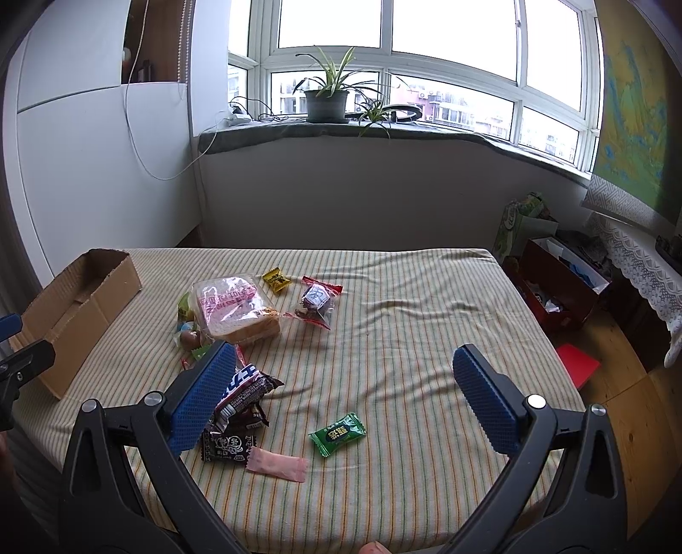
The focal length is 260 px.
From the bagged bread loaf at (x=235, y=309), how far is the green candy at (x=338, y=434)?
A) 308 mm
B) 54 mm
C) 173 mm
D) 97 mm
C
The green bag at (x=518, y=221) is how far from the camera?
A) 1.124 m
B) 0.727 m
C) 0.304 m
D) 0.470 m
B
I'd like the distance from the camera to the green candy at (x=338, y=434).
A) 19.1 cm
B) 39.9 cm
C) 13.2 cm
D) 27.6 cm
A
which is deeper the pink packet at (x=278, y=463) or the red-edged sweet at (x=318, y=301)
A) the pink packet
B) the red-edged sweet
B
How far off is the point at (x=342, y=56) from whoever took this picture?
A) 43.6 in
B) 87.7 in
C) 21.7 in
A
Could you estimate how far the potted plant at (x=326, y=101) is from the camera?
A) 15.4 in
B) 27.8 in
B
